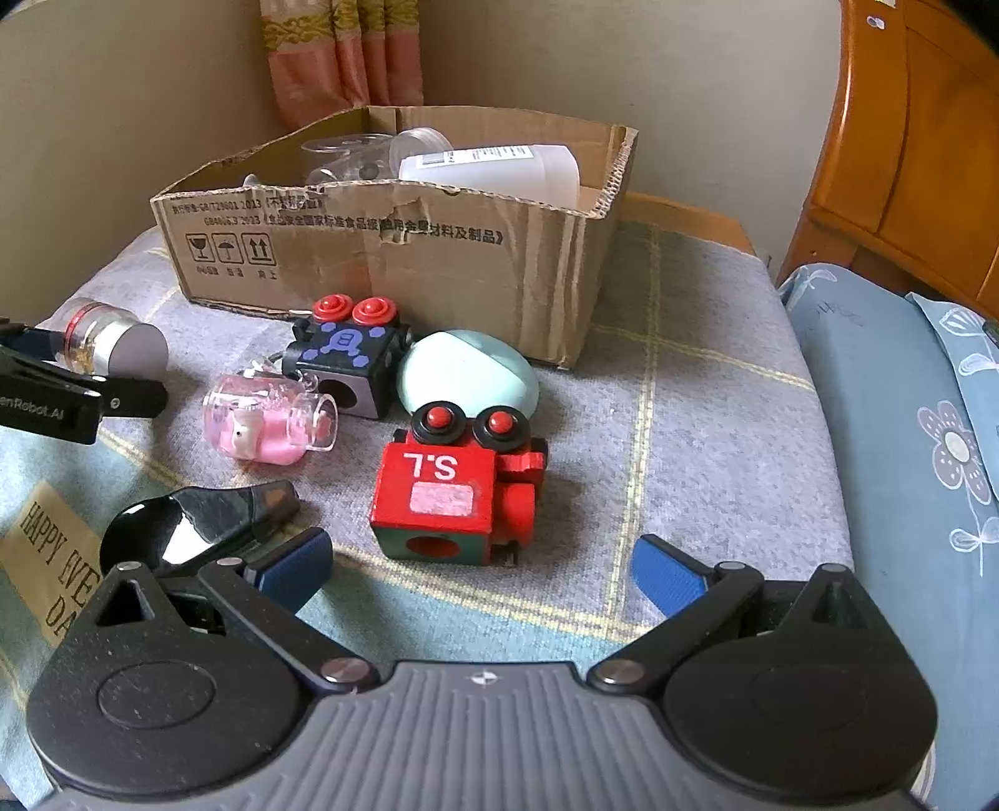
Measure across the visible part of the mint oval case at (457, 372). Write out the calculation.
Real size ≈ 5.6 cm
Opposite edges: (397, 369), (538, 378)
Size in pixels = √((538 - 397)² + (378 - 369)²) = 141 px
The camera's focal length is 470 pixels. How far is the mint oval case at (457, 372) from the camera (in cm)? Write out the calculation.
Depth = focal length · real size / size in pixels = 470 · 5.6 / 141 = 18.7 cm
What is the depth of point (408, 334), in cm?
19.8
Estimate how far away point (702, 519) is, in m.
0.16
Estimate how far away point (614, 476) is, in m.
0.17
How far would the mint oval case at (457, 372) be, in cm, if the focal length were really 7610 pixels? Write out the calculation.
Depth = focal length · real size / size in pixels = 7610 · 5.6 / 141 = 302.2 cm
